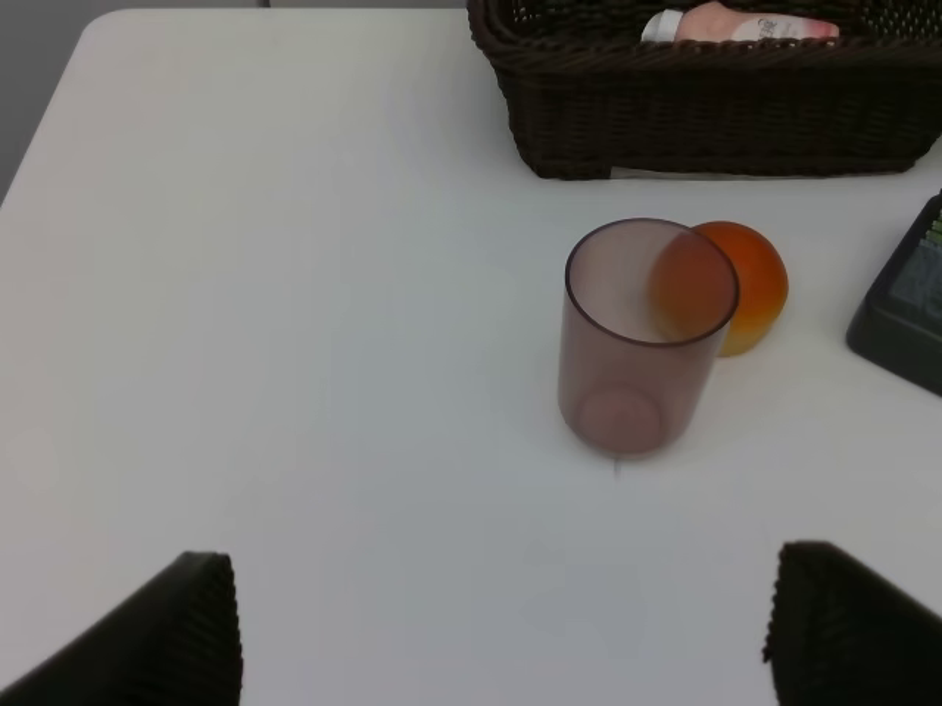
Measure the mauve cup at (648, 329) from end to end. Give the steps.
Actual size ≈ 10.8 cm
Opposite edges: (641, 455), (655, 220)
Apparent size = √((655 − 641)² + (455 − 220)²) = 235 px
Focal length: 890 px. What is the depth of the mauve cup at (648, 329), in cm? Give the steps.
Depth = focal length × actual size / apparent size = 890 × 10.8 / 235 = 40.9 cm
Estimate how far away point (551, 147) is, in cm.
50.8
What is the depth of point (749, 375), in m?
0.46
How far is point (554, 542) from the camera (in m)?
0.40
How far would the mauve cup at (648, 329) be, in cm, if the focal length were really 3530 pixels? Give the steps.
Depth = focal length × actual size / apparent size = 3530 × 10.8 / 235 = 162.2 cm
